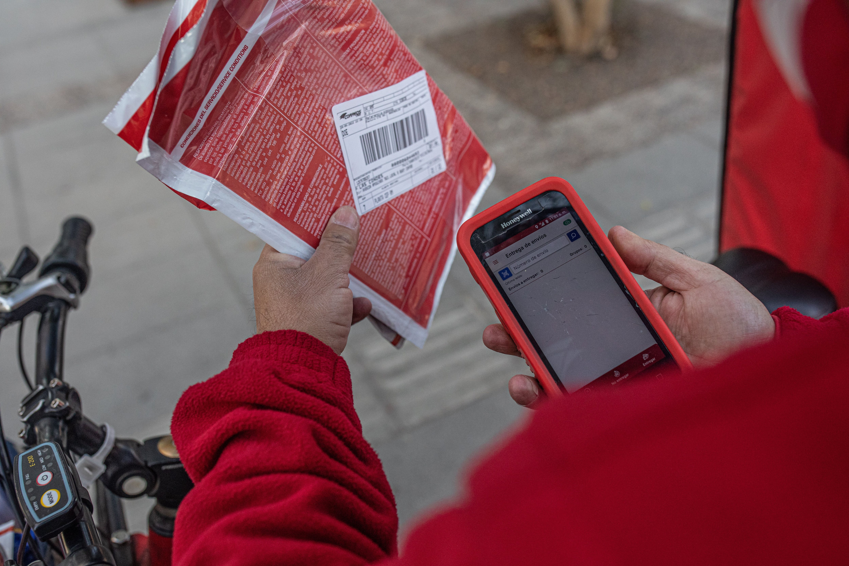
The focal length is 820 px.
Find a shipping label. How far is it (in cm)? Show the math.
Location: (389, 142)
Opposite edges: (363, 213), (414, 74)
Apparent size = √((414 − 363)² + (213 − 74)²) = 148 px
Real size ≈ 10.7 cm
Depth = focal length × real size ÷ apparent size = 820 × 10.7 ÷ 148 = 59.3 cm
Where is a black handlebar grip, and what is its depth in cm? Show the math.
Location: (71, 251)
Opposite edges: (78, 217), (80, 292)
Apparent size = √((80 − 78)² + (292 − 217)²) = 75 px
Real size ≈ 6.1 cm
Depth = focal length × real size ÷ apparent size = 820 × 6.1 ÷ 75 = 66.7 cm
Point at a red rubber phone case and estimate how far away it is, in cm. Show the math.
Location: (601, 243)
Opposite edges: (475, 215), (686, 370)
Apparent size = √((686 − 475)² + (370 − 215)²) = 262 px
Real size ≈ 18.2 cm
Depth = focal length × real size ÷ apparent size = 820 × 18.2 ÷ 262 = 57.0 cm
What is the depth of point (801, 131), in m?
0.832
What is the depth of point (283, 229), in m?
0.549
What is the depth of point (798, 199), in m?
0.861
